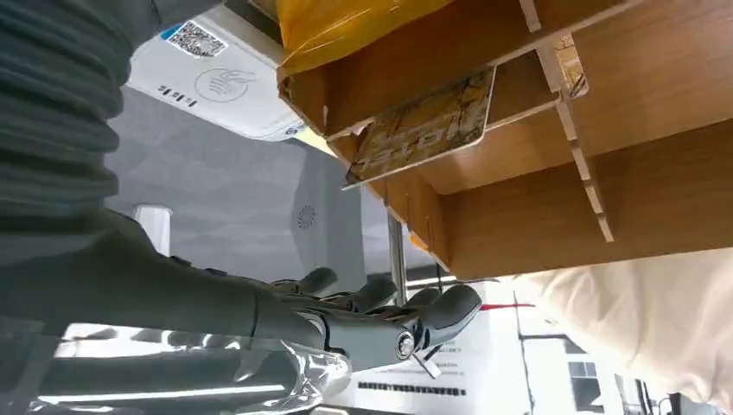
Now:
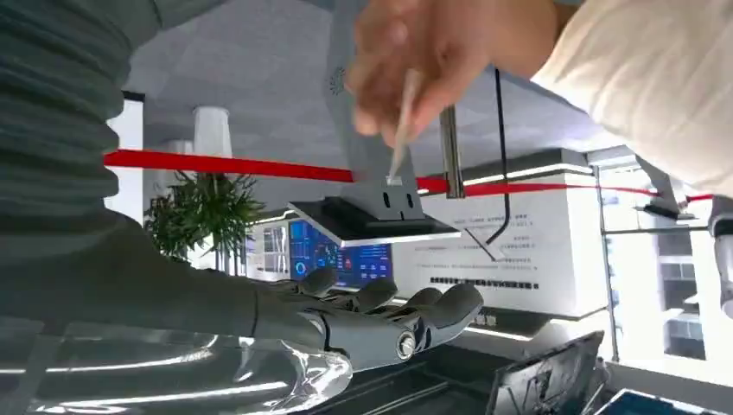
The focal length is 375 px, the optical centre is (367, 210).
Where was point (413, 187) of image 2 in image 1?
hidden
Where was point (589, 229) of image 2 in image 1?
[508, 336]
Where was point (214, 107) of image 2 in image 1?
[158, 206]
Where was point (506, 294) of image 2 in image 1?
[435, 401]
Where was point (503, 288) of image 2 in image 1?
[433, 394]
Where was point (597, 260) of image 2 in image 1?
[516, 362]
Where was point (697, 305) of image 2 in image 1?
[601, 407]
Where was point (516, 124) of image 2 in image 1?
hidden
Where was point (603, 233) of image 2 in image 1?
[520, 336]
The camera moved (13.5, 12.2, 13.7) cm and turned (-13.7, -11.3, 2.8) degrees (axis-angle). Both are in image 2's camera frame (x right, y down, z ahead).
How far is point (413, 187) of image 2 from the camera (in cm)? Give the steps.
Same point in image 1: hidden, so can't triangulate
Depth by eye ≈ 122.9 cm
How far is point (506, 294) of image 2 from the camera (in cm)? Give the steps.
Same point in image 1: (435, 401)
Lens distortion: small
With the camera's turn undone = (435, 401) rotated by (13.7, 11.3, -2.8) degrees = (513, 301)
Parallax in x = 513 - 506 = 7 px, too small to triangulate
Depth by eye ≈ 525.5 cm
